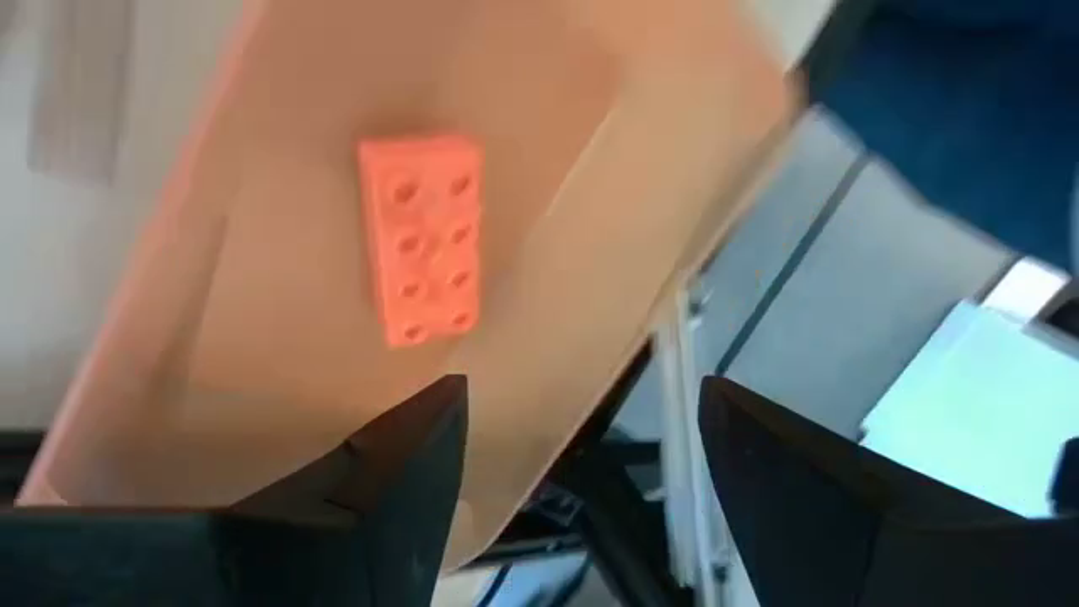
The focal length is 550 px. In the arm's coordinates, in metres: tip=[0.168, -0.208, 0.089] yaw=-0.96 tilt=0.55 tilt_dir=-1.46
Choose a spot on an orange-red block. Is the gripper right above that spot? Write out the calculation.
Orange-red block: at (420, 240)
Where the gripper would land: (443, 229)
Offset right in the image ≈ -0.008 m
Offset up in the image ≈ -0.002 m
Image right, in the arm's axes = (cos(yaw), sin(yaw)) = (cos(-0.96), sin(-0.96)) = (0.574, -0.819)
Image up, in the arm's axes = (-sin(yaw), cos(yaw)) = (0.819, 0.574)
Move = offset right × image right + offset up × image up = -0.008 × (0.574, -0.819) + (-0.002) × (0.819, 0.574) = (-0.006, 0.005) m
Goal = tip + move = (0.168, -0.208) + (-0.006, 0.005) = (0.162, -0.203) m
Length of the move = √((-0.006)² + 0.005²) = 0.008 m
Lined up (within 0.02 m)? 0.008 < 0.02, so yes
